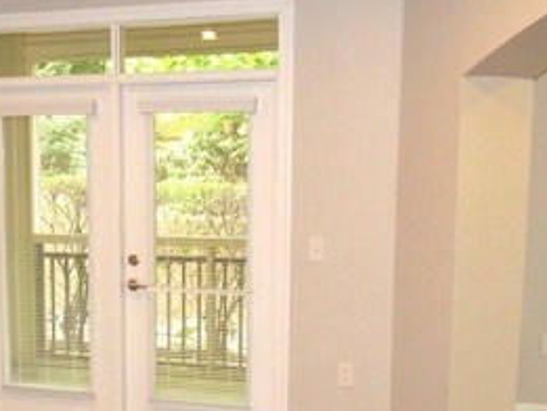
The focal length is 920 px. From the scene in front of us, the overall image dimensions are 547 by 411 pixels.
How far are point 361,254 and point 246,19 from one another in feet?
4.40

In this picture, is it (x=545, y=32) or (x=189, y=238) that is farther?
(x=189, y=238)

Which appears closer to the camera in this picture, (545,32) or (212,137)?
(545,32)

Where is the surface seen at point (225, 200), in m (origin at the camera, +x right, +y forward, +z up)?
(-0.26, 4.94, 0.02)

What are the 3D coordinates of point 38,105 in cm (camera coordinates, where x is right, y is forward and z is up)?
(-131, 511, 56)

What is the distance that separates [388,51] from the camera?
4.65 meters

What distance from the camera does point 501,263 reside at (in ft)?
14.8

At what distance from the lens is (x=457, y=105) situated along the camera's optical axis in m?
4.34

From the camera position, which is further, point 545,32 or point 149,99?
point 149,99

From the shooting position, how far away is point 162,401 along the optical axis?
5.06m

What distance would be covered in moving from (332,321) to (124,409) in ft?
4.29

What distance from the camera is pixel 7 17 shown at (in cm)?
512

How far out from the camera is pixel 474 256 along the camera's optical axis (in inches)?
174

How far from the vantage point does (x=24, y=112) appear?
5.14 meters

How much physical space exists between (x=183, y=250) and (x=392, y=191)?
1.16 m

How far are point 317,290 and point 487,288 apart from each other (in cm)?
84

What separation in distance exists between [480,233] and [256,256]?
115cm

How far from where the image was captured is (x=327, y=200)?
475cm

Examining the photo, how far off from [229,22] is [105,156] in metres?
0.97

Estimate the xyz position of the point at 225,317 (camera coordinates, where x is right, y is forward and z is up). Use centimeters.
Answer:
(-26, 497, -61)

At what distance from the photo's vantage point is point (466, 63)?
429cm
